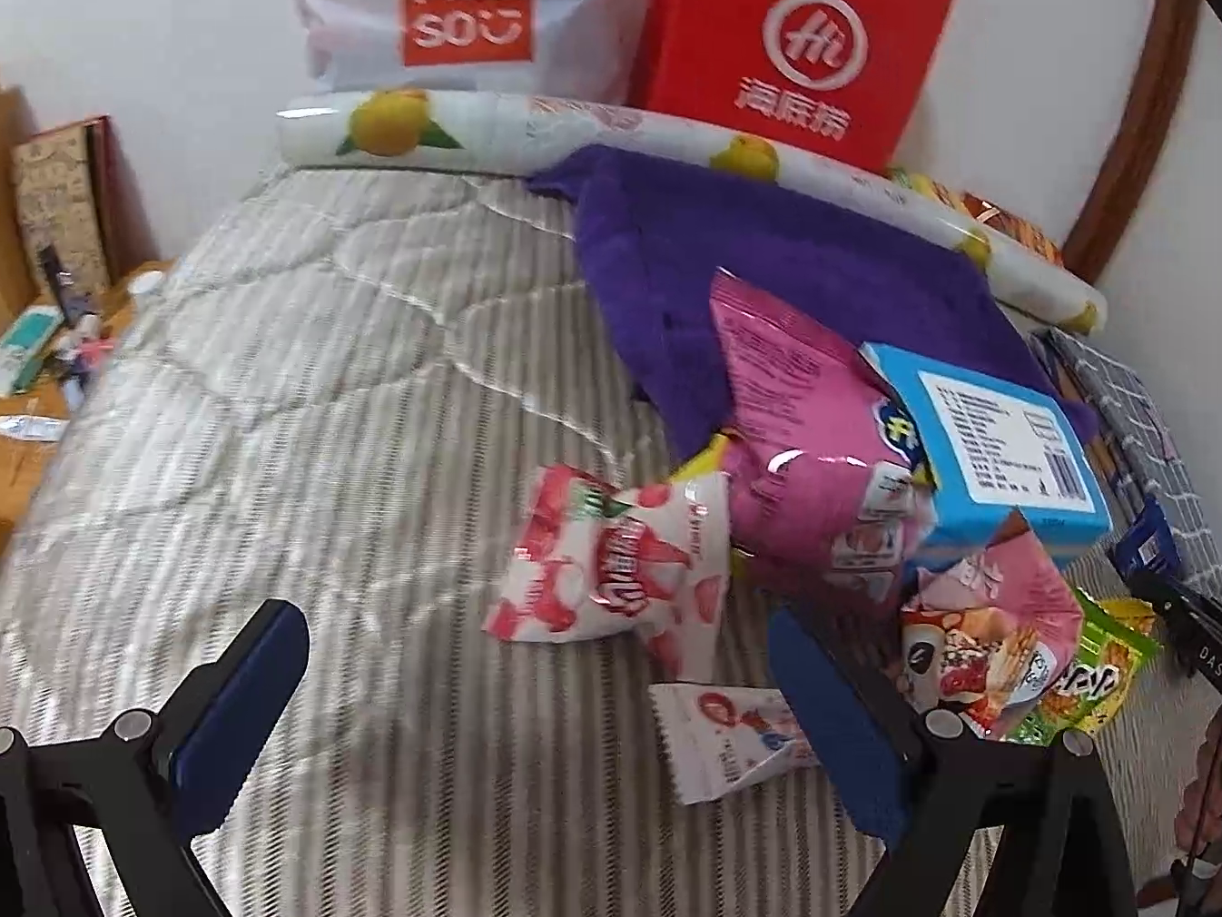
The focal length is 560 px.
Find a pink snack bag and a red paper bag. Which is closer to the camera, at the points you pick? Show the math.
Pink snack bag: at (602, 559), depth ≈ 17.2 cm
Red paper bag: at (793, 22), depth ≈ 28.6 cm
Depths: 17.2 < 28.6
Closer to the camera: pink snack bag
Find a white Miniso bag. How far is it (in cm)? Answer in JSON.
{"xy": [400, 5], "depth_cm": 27.6}
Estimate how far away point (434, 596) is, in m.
0.174
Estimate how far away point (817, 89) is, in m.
0.328
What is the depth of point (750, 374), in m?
0.166
